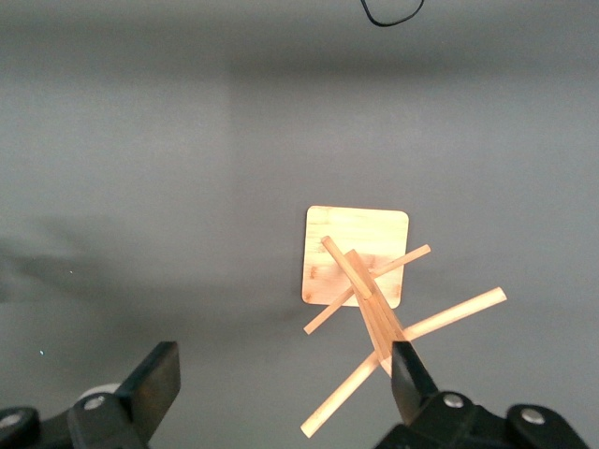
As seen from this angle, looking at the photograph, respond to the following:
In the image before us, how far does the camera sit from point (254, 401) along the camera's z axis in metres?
0.63

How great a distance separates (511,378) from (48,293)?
31.68 inches

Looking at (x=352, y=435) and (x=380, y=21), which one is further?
(x=352, y=435)

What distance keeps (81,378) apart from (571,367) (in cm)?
84.6

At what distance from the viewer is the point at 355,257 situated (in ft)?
1.80

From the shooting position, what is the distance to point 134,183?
1.907 ft

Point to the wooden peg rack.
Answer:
[365, 281]

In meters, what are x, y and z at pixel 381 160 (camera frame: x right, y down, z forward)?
(0.125, -0.103, 0.572)

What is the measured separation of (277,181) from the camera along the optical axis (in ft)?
1.90

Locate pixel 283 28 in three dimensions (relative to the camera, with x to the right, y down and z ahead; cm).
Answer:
(-2.9, -30.0, 54.7)

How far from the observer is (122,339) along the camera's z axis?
0.62 metres

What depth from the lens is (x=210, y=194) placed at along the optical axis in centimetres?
58.2

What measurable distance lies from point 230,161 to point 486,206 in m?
0.41

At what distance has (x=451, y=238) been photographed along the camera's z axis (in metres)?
0.59

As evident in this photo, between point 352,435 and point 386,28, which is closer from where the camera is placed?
point 386,28

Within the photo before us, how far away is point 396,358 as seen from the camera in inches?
5.47

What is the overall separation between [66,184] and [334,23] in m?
0.49
